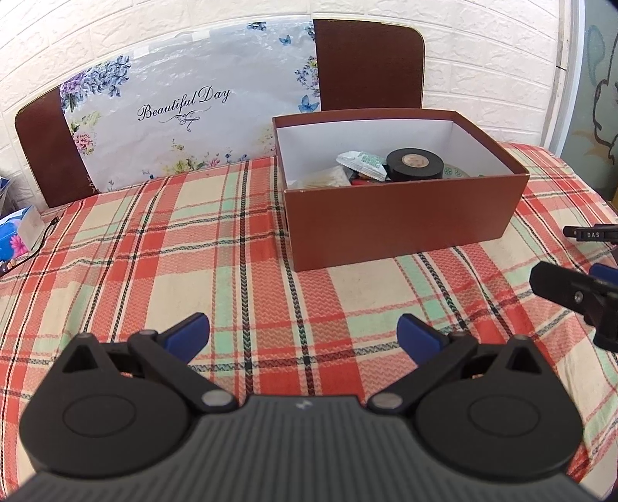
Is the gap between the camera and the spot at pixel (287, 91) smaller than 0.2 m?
no
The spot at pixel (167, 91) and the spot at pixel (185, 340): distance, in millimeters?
The distance is about 451 mm.
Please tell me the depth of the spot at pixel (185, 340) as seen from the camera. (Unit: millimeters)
It's 113 mm away.
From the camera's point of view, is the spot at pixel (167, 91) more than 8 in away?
yes
